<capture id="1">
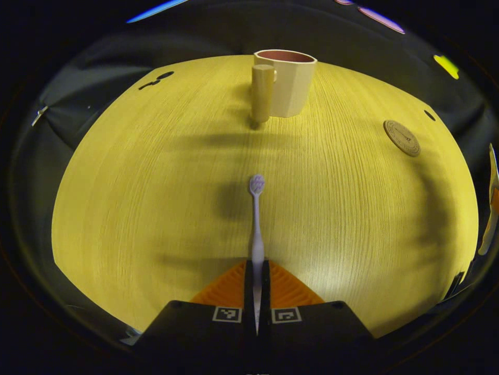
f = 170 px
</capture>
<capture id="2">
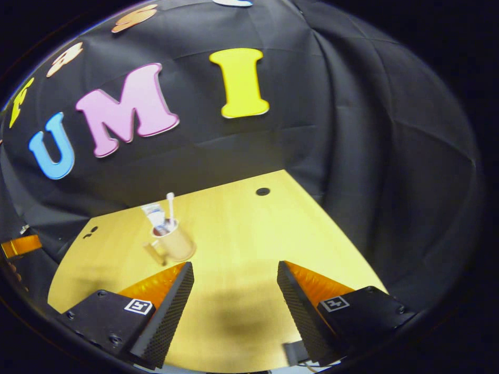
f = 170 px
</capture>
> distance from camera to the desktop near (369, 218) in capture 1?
14.7 centimetres
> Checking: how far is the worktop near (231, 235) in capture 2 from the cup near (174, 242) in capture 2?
16.0 centimetres
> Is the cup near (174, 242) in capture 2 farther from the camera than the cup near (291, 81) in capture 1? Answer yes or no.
yes
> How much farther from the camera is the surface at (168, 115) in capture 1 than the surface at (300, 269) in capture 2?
10.3 centimetres
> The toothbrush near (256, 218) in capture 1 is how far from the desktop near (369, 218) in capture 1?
12.6 centimetres
